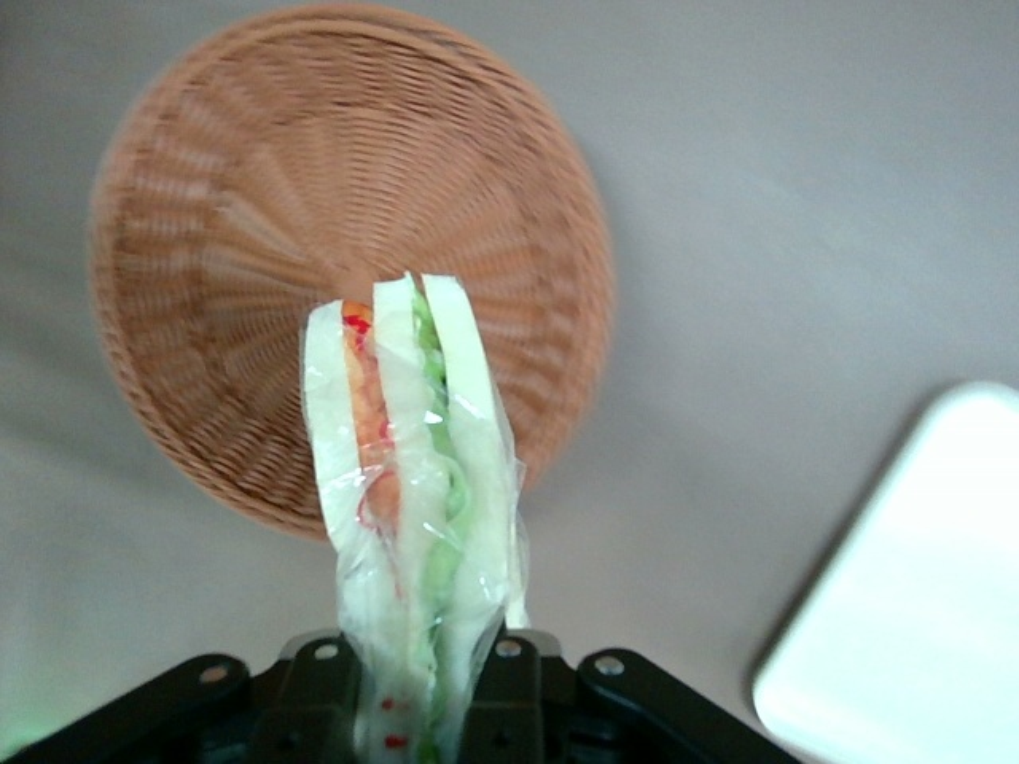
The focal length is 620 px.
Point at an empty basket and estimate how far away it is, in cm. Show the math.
Location: (238, 287)
Edge pixels: (102, 330), (596, 193)
Apparent span = sqrt((596 - 102)**2 + (330 - 193)**2) = 513 px
Actual span ~ 29.0 cm
Distance = focal length * actual span / apparent span = 620 * 29.0 / 513 = 35.0 cm
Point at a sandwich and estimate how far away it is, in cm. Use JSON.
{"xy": [409, 479], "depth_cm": 12.8}
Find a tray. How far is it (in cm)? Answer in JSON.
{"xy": [908, 605], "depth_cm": 39.3}
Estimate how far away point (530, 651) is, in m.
0.115
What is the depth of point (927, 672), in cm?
40.1
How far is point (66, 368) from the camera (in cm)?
42.2
